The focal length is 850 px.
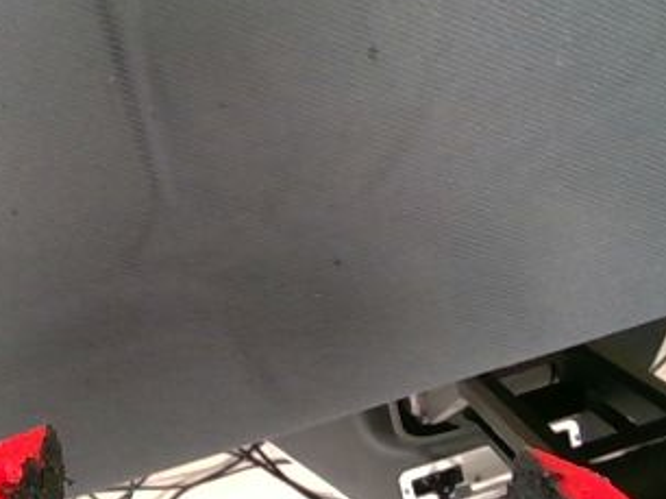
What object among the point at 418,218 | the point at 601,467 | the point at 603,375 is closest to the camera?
the point at 418,218

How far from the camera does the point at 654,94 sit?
0.185 metres

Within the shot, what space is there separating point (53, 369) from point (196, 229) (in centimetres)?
4.4

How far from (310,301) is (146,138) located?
0.168ft

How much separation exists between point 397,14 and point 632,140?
6.0 cm

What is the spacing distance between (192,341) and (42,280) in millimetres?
35

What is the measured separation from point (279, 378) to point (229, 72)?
70mm

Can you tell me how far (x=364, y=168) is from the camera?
0.175 meters

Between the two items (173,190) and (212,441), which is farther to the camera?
(212,441)

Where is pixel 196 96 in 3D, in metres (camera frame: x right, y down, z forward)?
(-0.026, -0.029, 0.159)

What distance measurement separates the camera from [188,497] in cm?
122.4

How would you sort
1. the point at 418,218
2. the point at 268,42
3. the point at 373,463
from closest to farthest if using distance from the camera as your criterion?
the point at 268,42 < the point at 418,218 < the point at 373,463

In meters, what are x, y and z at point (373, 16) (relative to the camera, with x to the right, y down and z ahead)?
(0.007, -0.044, 0.162)

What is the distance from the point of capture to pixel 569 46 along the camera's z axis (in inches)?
6.91

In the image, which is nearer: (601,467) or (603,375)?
(601,467)

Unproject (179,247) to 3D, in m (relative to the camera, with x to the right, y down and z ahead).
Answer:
(-0.032, 0.000, 0.171)

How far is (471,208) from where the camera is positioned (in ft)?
0.608

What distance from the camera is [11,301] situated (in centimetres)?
16.7

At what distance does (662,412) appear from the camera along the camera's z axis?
697 mm

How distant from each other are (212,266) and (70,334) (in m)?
0.033

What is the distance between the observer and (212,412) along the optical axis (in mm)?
190

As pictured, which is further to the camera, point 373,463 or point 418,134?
point 373,463

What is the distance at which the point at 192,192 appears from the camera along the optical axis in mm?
167
